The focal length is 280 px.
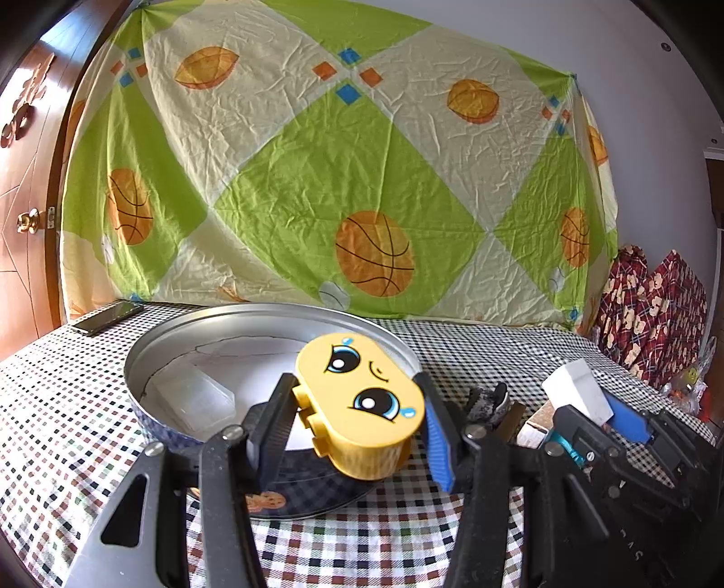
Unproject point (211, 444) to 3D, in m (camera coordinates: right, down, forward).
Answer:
(-0.043, 0.041, 0.068)

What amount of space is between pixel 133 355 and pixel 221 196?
36.0cm

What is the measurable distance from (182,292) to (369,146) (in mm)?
459

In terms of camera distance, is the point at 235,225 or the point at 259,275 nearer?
the point at 235,225

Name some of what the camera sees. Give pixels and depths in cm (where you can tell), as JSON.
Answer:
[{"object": "clear plastic box", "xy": [190, 398]}, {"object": "dark phone", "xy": [107, 317]}, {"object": "round metal tin", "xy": [150, 348], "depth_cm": 22.6}]

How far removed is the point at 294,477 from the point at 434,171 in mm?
531

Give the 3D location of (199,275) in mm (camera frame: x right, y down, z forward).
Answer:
(-305, -67, 485)

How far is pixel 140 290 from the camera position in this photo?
1.476 ft

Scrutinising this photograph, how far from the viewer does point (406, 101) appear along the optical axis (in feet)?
1.384

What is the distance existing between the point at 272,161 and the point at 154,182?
25.1 cm

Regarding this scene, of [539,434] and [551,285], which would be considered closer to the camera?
[539,434]

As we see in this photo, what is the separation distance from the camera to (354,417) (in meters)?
0.091

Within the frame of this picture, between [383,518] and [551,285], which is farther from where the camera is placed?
[551,285]

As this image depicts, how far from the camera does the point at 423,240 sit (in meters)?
0.511

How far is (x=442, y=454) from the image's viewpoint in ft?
0.244

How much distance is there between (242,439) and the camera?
0.240ft

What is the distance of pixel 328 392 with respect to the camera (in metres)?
0.101

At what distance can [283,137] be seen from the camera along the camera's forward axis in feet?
1.360
